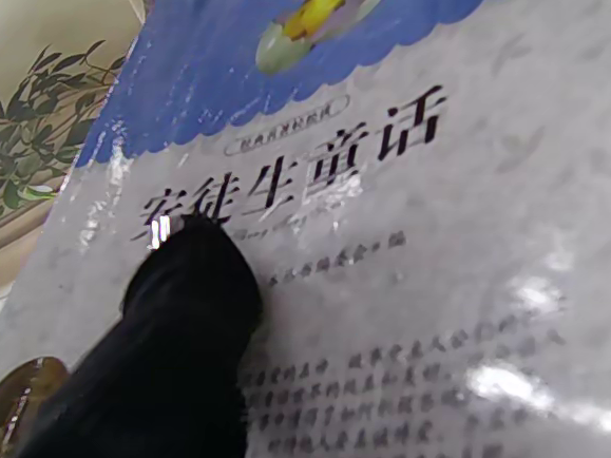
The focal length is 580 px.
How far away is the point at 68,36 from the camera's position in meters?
0.935

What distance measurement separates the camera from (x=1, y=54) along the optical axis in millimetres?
963

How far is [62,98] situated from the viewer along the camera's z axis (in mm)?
899

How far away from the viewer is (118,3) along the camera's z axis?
927 mm

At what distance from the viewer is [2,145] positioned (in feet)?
2.973

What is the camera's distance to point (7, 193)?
869 millimetres
